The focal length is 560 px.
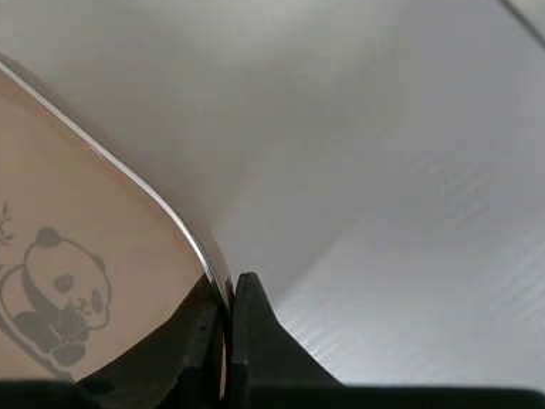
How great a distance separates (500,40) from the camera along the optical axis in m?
0.175

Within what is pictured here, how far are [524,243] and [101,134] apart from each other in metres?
0.145

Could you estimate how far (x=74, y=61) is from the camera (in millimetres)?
187

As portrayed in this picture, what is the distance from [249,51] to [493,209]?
0.310 feet

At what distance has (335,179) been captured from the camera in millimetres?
186

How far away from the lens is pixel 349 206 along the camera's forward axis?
0.615 ft

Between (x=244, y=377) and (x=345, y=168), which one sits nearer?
(x=244, y=377)

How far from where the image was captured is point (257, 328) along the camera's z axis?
10.1 cm

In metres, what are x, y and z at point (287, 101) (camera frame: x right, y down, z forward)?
(0.005, -0.034, 0.183)

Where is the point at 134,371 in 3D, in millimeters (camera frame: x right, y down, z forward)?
(-20, 24, 80)

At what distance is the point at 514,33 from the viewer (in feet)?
0.573

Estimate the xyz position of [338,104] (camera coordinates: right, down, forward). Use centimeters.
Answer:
(2.1, -3.2, 18.2)

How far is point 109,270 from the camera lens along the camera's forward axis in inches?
6.98

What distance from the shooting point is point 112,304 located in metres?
0.178

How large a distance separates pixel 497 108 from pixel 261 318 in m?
0.115

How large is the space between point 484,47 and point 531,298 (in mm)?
84

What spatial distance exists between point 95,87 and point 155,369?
13.1 cm

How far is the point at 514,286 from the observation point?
187mm

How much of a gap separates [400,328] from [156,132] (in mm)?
107

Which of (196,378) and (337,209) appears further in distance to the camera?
(337,209)

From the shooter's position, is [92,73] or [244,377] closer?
[244,377]
